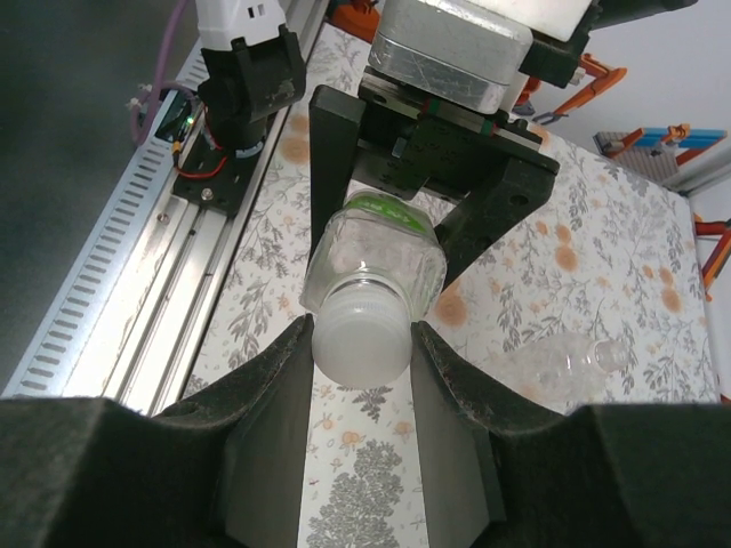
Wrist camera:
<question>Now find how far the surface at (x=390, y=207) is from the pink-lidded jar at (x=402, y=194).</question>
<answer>no pink-lidded jar visible</answer>
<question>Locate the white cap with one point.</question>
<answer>(x=364, y=335)</answer>
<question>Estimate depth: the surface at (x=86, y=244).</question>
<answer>42.4 cm</answer>
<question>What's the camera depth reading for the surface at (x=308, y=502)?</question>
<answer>41.2 cm</answer>
